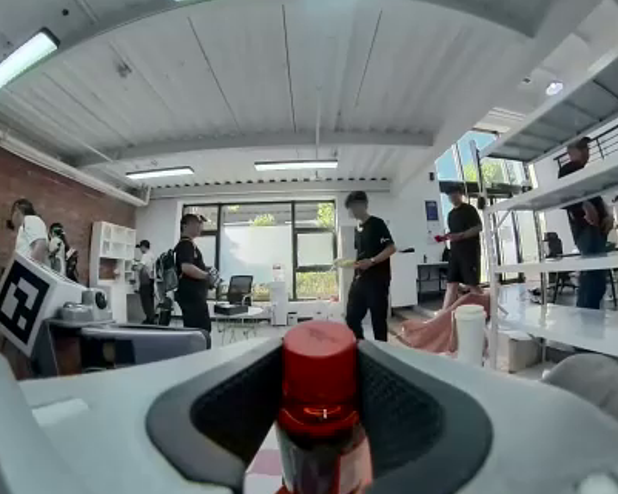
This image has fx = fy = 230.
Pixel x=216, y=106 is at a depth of 7.5 feet.
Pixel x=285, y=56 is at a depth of 5.4 feet.
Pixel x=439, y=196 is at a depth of 15.4 feet.
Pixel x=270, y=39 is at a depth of 4.8 feet.
